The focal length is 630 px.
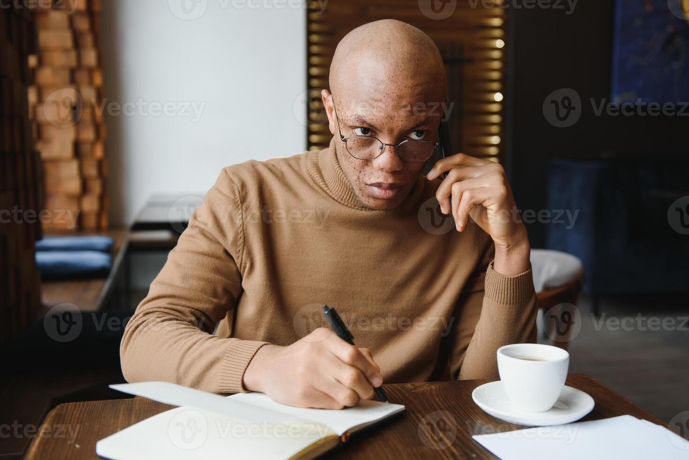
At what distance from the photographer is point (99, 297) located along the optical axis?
7.02ft

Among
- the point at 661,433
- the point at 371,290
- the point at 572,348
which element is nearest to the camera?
the point at 661,433

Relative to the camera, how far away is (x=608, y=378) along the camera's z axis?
2965 millimetres

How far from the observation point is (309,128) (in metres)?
4.41

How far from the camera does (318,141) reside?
14.6 ft

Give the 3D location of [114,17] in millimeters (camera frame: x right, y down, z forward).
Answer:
(-1410, -1301, 3879)

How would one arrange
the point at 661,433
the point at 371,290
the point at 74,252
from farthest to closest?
the point at 74,252 > the point at 371,290 > the point at 661,433

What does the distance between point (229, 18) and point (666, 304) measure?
3448 mm

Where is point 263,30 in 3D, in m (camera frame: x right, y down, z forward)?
(-0.52, -1.28, 4.06)

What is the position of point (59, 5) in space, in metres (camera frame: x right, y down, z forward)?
(-1.63, -1.28, 3.62)

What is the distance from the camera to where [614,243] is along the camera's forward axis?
4.09 metres

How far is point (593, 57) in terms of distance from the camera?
15.8ft

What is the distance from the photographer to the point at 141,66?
395cm

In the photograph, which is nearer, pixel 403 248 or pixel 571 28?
pixel 403 248

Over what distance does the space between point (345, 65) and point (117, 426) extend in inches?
27.0

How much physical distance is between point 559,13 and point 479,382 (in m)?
4.44

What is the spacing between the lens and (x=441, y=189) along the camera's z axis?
110 cm

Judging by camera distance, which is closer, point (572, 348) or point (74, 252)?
point (74, 252)

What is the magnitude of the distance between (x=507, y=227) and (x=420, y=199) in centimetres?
24

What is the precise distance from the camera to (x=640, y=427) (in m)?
0.75

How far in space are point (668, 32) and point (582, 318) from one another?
2358 mm

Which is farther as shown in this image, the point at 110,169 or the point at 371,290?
the point at 110,169

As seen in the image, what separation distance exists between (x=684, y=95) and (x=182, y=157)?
148 inches
